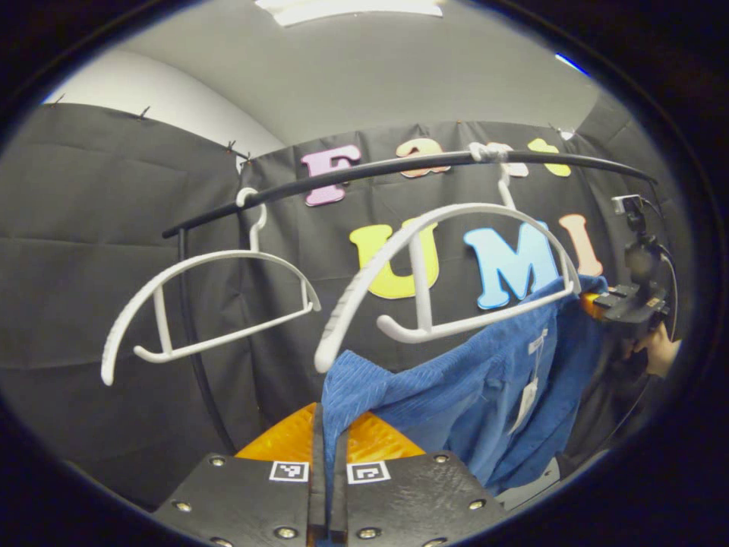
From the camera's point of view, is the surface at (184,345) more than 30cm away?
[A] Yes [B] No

[A] Yes

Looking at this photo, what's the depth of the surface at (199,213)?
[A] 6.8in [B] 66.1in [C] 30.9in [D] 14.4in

[C] 30.9in

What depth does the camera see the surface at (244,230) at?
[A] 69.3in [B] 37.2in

[B] 37.2in

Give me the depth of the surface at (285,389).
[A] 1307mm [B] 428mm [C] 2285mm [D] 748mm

[D] 748mm

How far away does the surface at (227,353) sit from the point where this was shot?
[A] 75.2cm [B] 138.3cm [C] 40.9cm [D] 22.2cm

[A] 75.2cm

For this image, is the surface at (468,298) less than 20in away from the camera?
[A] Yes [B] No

[B] No

